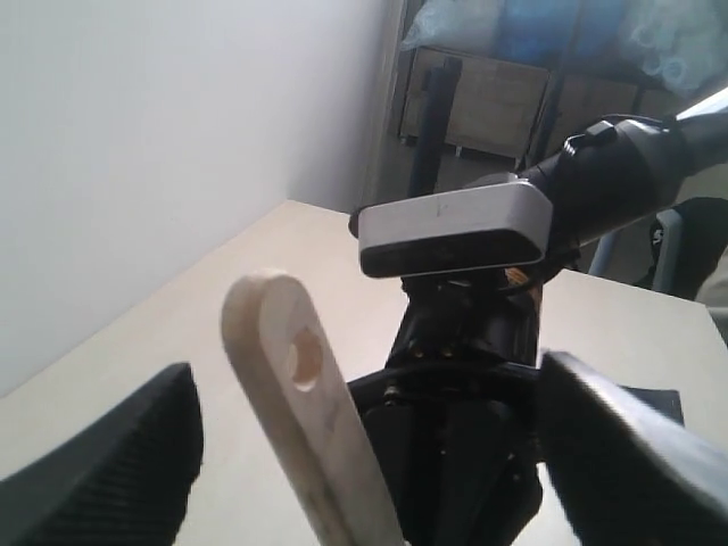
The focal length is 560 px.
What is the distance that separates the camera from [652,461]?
75 mm

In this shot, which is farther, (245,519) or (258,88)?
(258,88)

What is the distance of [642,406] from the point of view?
0.298ft

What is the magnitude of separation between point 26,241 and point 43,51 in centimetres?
15.1

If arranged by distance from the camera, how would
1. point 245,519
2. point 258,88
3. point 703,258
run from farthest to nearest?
1. point 703,258
2. point 258,88
3. point 245,519

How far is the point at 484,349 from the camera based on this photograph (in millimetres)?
208

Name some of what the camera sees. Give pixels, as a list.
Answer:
- paint brush (331,456)

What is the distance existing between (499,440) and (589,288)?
72.9 cm

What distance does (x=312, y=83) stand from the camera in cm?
94.0

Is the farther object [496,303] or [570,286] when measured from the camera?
[570,286]

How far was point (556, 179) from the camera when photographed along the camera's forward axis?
0.27 metres

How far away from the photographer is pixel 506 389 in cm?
18.7

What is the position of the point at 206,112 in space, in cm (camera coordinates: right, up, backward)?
(-18.4, 16.0, -66.4)

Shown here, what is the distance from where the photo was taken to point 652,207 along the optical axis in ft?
0.86

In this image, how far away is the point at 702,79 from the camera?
10.740 feet

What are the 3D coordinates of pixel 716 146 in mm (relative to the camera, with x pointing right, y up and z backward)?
(171, 49, -273)

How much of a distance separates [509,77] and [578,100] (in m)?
0.45

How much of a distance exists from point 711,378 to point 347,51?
788mm
